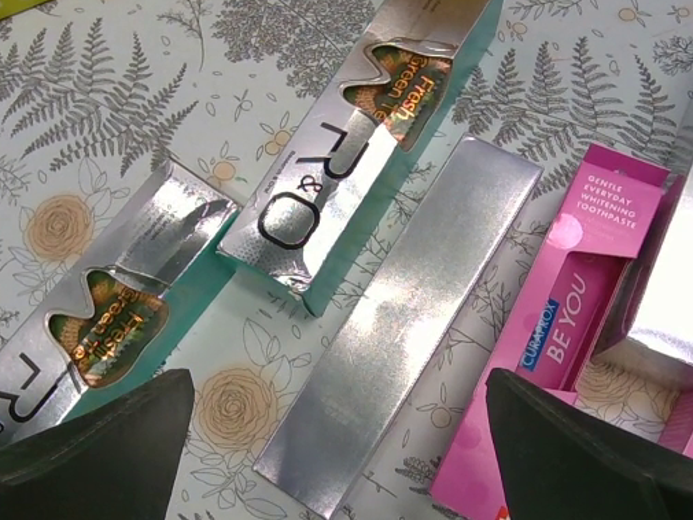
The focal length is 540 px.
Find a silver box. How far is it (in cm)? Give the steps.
Position in the image: (343, 412)
Edges: (290, 495), (506, 153)
Span in pixels = sqrt((506 - 290)**2 + (495 - 153)**2) = 404 px
Real span ~ 16.4 cm
Depth = focal length * real span / span in pixels = 540 * 16.4 / 404 = 21.9 cm
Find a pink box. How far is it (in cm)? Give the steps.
Position in the image: (614, 195)
Edges: (509, 318), (589, 354)
Span in pixels = sqrt((589 - 509)**2 + (354 - 318)**2) = 88 px
Real span ~ 3.8 cm
Depth = focal length * real span / span in pixels = 540 * 3.8 / 88 = 23.3 cm
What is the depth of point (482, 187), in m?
0.22
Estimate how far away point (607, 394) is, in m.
0.24
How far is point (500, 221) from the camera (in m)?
0.22
